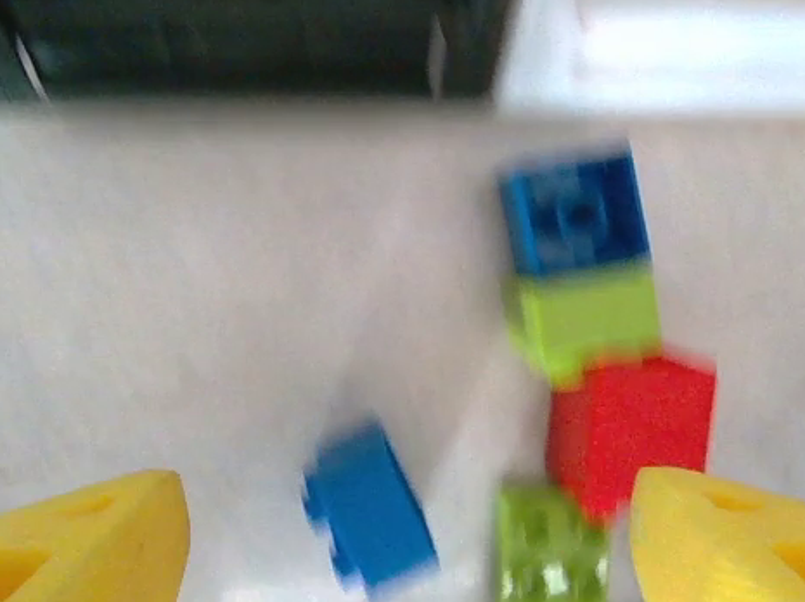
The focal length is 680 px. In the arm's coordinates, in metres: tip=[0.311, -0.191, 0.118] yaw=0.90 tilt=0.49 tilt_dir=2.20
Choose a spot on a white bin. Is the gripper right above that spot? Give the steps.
White bin: at (724, 56)
Going straight down, the gripper lands at: (356, 379)
Gap right in the picture ≈ 0.086 m
Gap up in the picture ≈ 0.081 m
Picture right, in the arm's axes = (cos(yaw), sin(yaw)) = (cos(0.90), sin(0.90)) = (0.622, 0.783)
Picture up, in the arm's axes = (-sin(yaw), cos(yaw)) = (-0.783, 0.622)
Move = gap right × picture right + gap up × picture up = 0.086 × (0.622, 0.783) + 0.081 × (-0.783, 0.622) = (-0.010, 0.118) m
Goal = tip + move = (0.311, -0.191) + (-0.010, 0.118) = (0.301, -0.073) m
Length of the move = √((-0.010)² + 0.118²) = 0.118 m
Lined up (within 0.02 m)? 0.118 ≥ 0.02, so no
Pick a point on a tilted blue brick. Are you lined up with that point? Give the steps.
Tilted blue brick: at (366, 509)
Going straight down, the gripper lands at: (356, 379)
Gap right in the picture ≈ 0.001 m
Gap up in the picture ≈ -0.026 m
Picture right, in the arm's axes = (cos(yaw), sin(yaw)) = (cos(0.90), sin(0.90)) = (0.622, 0.783)
Picture up, in the arm's axes = (-sin(yaw), cos(yaw)) = (-0.783, 0.622)
Move = gap right × picture right + gap up × picture up = 0.001 × (0.622, 0.783) + (-0.026) × (-0.783, 0.622) = (0.021, -0.015) m
Goal = tip + move = (0.311, -0.191) + (0.021, -0.015) = (0.332, -0.206) m
Length of the move = √(0.021² + (-0.015)²) = 0.026 m
Lined up (within 0.02 m)? 0.026 ≥ 0.02, so no
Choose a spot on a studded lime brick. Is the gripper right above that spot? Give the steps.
Studded lime brick: at (551, 566)
Going straight down, the gripper lands at: (356, 379)
Gap right in the picture ≈ 0.053 m
Gap up in the picture ≈ -0.052 m
Picture right, in the arm's axes = (cos(yaw), sin(yaw)) = (cos(0.90), sin(0.90)) = (0.622, 0.783)
Picture up, in the arm's axes = (-sin(yaw), cos(yaw)) = (-0.783, 0.622)
Move = gap right × picture right + gap up × picture up = 0.053 × (0.622, 0.783) + (-0.052) × (-0.783, 0.622) = (0.074, 0.009) m
Goal = tip + move = (0.311, -0.191) + (0.074, 0.009) = (0.385, -0.182) m
Length of the move = √(0.074² + 0.009²) = 0.075 m
Lined up (within 0.02 m)? 0.075 ≥ 0.02, so no
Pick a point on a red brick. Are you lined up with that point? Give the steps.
Red brick: at (632, 428)
Going straight down, the gripper lands at: (356, 379)
Gap right in the picture ≈ 0.067 m
Gap up in the picture ≈ -0.009 m
Picture right, in the arm's axes = (cos(yaw), sin(yaw)) = (cos(0.90), sin(0.90)) = (0.622, 0.783)
Picture up, in the arm's axes = (-sin(yaw), cos(yaw)) = (-0.783, 0.622)
Move = gap right × picture right + gap up × picture up = 0.067 × (0.622, 0.783) + (-0.009) × (-0.783, 0.622) = (0.049, 0.047) m
Goal = tip + move = (0.311, -0.191) + (0.049, 0.047) = (0.360, -0.144) m
Length of the move = √(0.049² + 0.047²) = 0.068 m
Lined up (within 0.02 m)? 0.068 ≥ 0.02, so no
